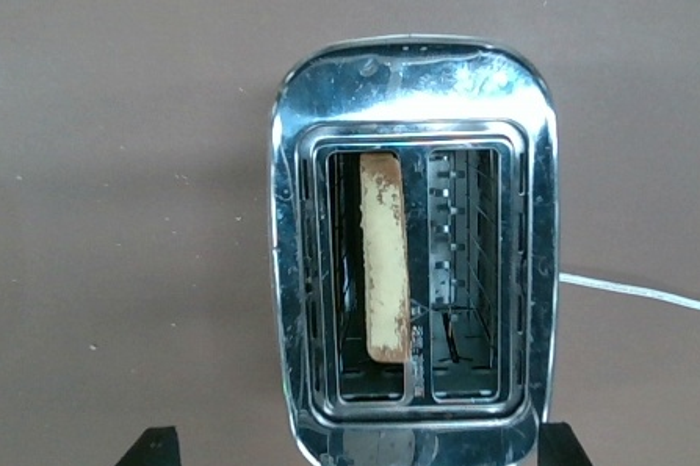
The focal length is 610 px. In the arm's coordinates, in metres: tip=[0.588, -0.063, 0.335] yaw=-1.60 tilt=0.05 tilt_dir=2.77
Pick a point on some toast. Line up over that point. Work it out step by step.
Toast: pixel (384, 257)
Where the gripper would land: (380, 286)
Offset right in the picture ≈ 0.003 m
Offset up in the picture ≈ 0.015 m
Picture right, in the arm's axes = (cos(yaw), sin(yaw)) = (cos(-1.60), sin(-1.60)) = (-0.029, -1.000)
Picture up, in the arm's axes = (-sin(yaw), cos(yaw)) = (1.000, -0.029)
Move = offset right * picture right + offset up * picture up = 0.003 * (-0.029, -1.000) + 0.015 * (1.000, -0.029) = (0.015, -0.003) m
Goal = tip + move = (0.588, -0.063) + (0.015, -0.003) = (0.603, -0.066) m
Length of the move = sqrt(0.015^2 + (-0.003)^2) = 0.015 m
Lined up to begin with (within 0.02 m)? 0.015 < 0.02, so yes
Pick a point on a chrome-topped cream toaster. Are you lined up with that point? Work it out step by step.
Chrome-topped cream toaster: pixel (414, 440)
Where the gripper would land: (380, 286)
Offset right in the picture ≈ 0.017 m
Offset up in the picture ≈ -0.094 m
Picture right, in the arm's axes = (cos(yaw), sin(yaw)) = (cos(-1.60), sin(-1.60)) = (-0.029, -1.000)
Picture up, in the arm's axes = (-sin(yaw), cos(yaw)) = (1.000, -0.029)
Move = offset right * picture right + offset up * picture up = 0.017 * (-0.029, -1.000) + (-0.094) * (1.000, -0.029) = (-0.094, -0.014) m
Goal = tip + move = (0.588, -0.063) + (-0.094, -0.014) = (0.494, -0.077) m
Length of the move = sqrt((-0.094)^2 + (-0.014)^2) = 0.095 m
Lined up (within 0.02 m)? 0.095 >= 0.02, so no
